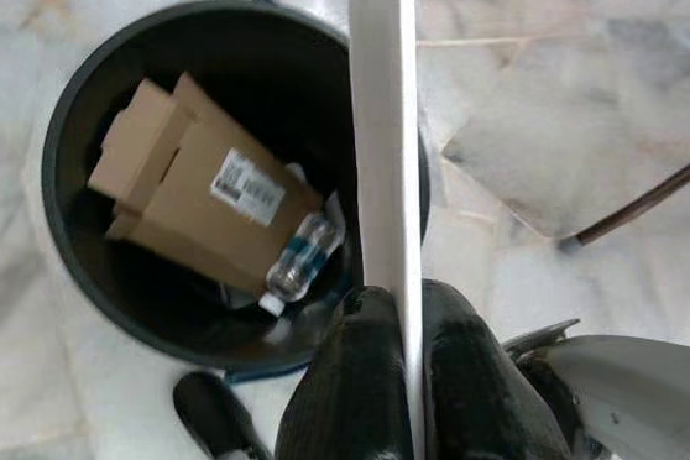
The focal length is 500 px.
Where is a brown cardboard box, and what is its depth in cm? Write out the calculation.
Position in the image: (202, 194)
Edges: (157, 253), (242, 127)
Size in pixels = sqrt((242 - 157)^2 + (253 - 127)^2) = 152 px
Real size ≈ 15.2 cm
Distance from the camera = focal length * real size / size in pixels = 500 * 15.2 / 152 = 50.0 cm
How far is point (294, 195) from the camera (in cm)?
59.5
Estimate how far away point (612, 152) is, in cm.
82.0
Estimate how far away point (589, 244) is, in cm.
79.6
